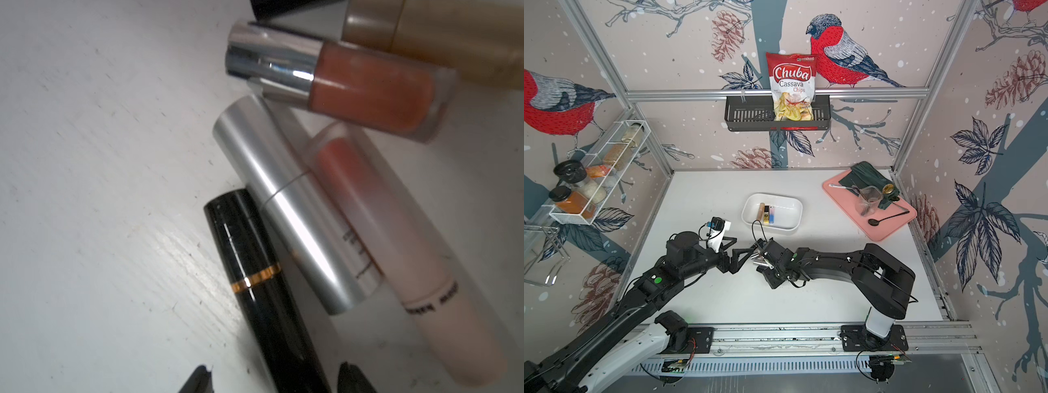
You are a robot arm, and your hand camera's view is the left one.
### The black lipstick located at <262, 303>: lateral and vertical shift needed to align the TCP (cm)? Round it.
Left by 0 centimeters, up by 2 centimeters.

